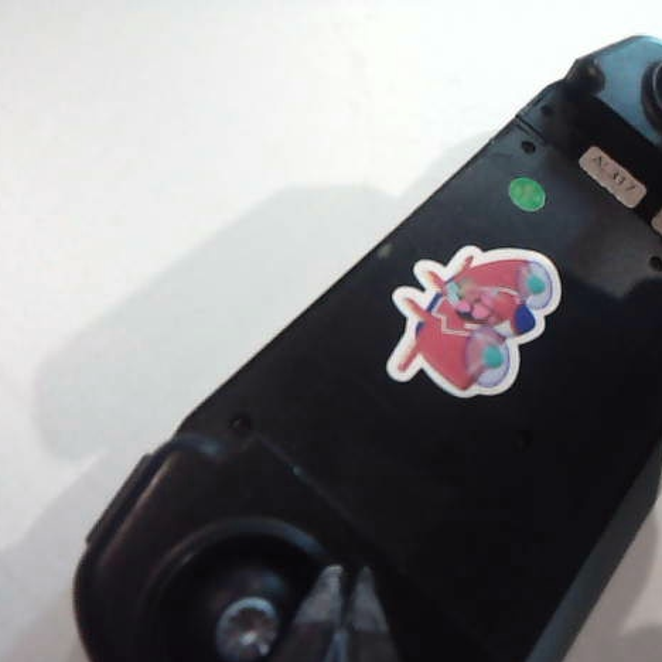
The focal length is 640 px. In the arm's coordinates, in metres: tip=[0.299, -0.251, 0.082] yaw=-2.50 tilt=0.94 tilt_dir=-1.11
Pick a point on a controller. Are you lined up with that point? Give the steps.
Controller: at (392, 501)
Going straight down, the gripper lands at: (303, 604)
Offset right in the picture ~ 0.012 m
Offset up in the picture ~ 0.017 m
Picture right, in the arm's axes = (cos(yaw), sin(yaw)) = (cos(-2.50), sin(-2.50)) = (-0.801, -0.598)
Picture up, in the arm's axes = (-sin(yaw), cos(yaw)) = (0.598, -0.801)
Move = offset right * picture right + offset up * picture up = 0.012 * (-0.801, -0.598) + 0.017 * (0.598, -0.801) = (0.001, -0.021) m
Goal = tip + move = (0.299, -0.251) + (0.001, -0.021) = (0.300, -0.272) m
Length of the move = sqrt(0.001**2 + (-0.021)**2) = 0.021 m
Lined up (within 0.02 m)? 0.021 >= 0.02, so no
